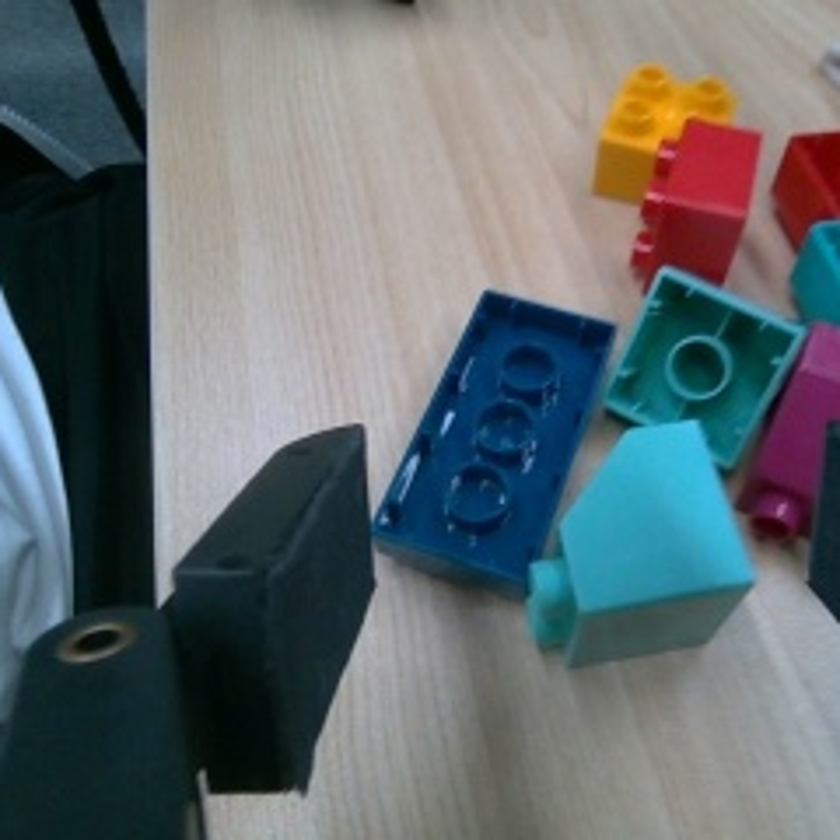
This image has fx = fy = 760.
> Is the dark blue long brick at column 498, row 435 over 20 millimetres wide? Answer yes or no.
yes
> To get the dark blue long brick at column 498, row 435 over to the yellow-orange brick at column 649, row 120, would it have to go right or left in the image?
right
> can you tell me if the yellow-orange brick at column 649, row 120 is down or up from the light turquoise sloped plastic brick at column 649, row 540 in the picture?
up
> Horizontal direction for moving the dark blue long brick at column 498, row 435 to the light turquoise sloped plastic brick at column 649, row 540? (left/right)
right
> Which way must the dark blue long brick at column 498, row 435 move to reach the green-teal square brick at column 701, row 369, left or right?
right
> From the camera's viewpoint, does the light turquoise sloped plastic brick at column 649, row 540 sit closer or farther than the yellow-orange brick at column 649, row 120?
closer
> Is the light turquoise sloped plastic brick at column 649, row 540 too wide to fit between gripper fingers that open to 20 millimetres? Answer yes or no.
yes
